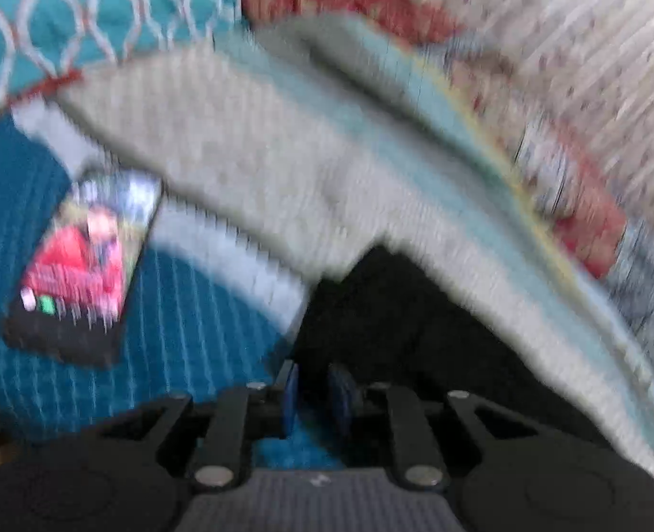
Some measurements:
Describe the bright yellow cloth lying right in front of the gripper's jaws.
The cloth in front of the jaws is black, not bright yellow.
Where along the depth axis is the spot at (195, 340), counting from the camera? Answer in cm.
I'd say 18.8cm.
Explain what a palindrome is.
A palindrome is a word or phrase that reads the same forwards and backwards, such as "level".
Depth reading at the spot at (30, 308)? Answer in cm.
Looks like 14.5cm.
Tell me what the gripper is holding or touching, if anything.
The gripper's jaws are right at a piece of dark fabric, but it's unclear whether they are touching it.
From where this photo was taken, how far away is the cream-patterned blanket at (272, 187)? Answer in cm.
Around 30.2cm.
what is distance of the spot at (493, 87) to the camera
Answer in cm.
About 72.7cm from the camera.
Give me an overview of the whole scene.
The camera looks down past a black gripper at a blurry spread of layered fabrics in blue, pale grey, light teal and red patterns. A device with a lit screen rests on the blue fabric at the left.
